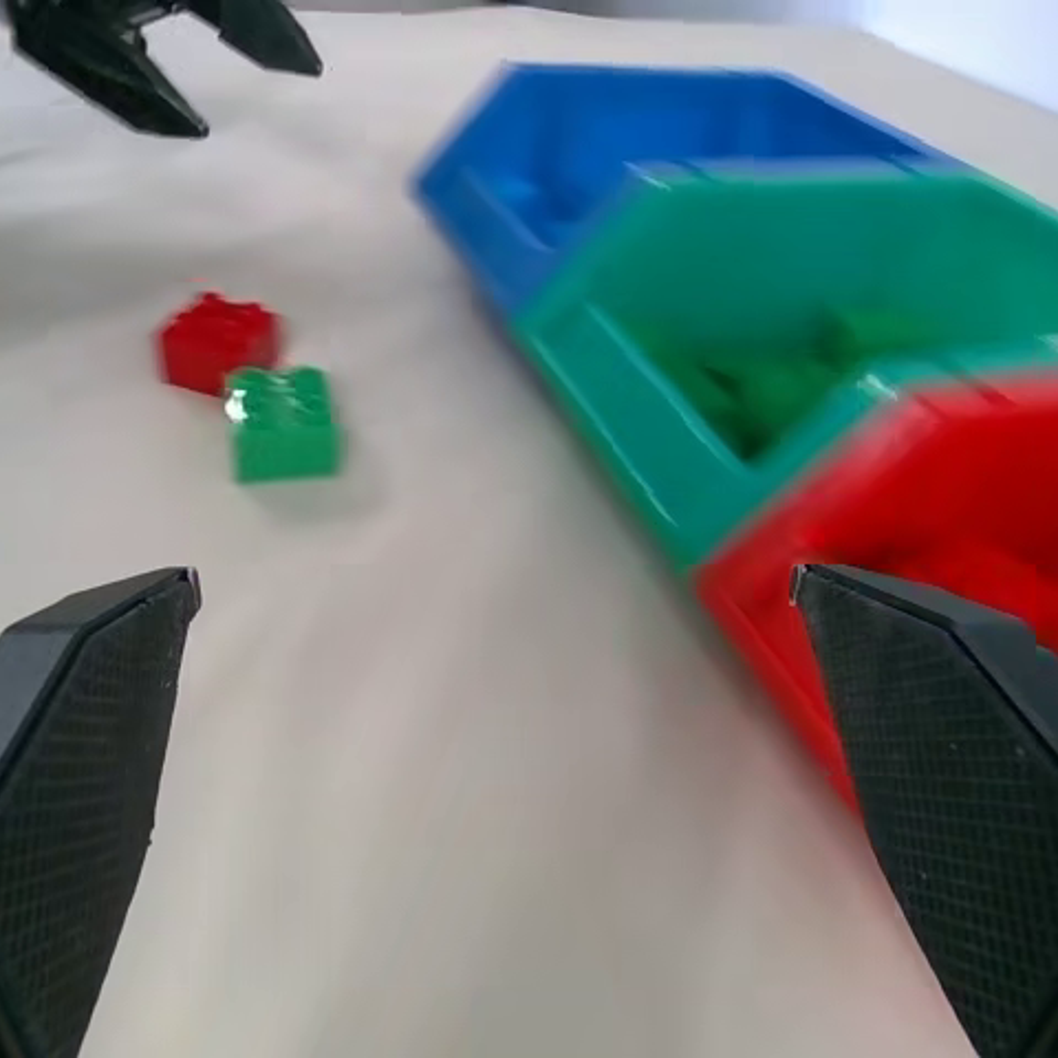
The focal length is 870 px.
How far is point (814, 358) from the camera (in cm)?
31.3
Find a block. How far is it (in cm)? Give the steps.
Position in the image: (219, 336)
Edge pixels: (162, 333), (276, 358)
Size in pixels = sqrt((276 - 162)^2 + (358 - 333)^2) = 117 px
True size ≈ 3.7 cm
Depth = focal length * true size / size in pixels = 870 * 3.7 / 117 = 27.5 cm
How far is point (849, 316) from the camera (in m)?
0.313
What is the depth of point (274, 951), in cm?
15.8
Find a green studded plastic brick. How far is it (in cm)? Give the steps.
Position in the image: (278, 408)
Edge pixels: (231, 427), (334, 418)
Size in pixels = sqrt((334 - 231)^2 + (427 - 418)^2) = 103 px
True size ≈ 3.0 cm
Depth = focal length * true size / size in pixels = 870 * 3.0 / 103 = 25.3 cm
